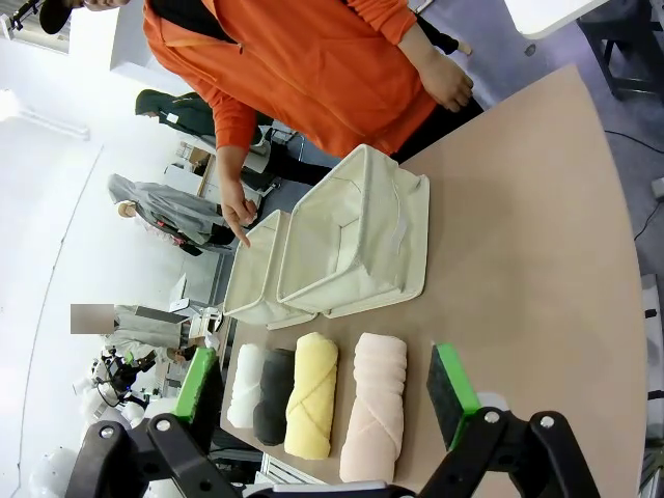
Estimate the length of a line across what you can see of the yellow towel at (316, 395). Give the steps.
Real size ≈ 7.2 cm
Edge pixels: (292, 393), (333, 398)
Size in the image = √((333 − 292)² + (398 − 393)²) = 41 px
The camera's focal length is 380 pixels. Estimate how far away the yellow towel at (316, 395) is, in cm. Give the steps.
Depth = focal length × real size ÷ size in the image = 380 × 7.2 ÷ 41 = 66.7 cm
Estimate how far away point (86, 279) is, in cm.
418.8
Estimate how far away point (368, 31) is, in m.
0.564
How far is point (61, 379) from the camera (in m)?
3.862
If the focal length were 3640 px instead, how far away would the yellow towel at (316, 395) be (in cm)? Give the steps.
Depth = focal length × real size ÷ size in the image = 3640 × 7.2 ÷ 41 = 639.2 cm
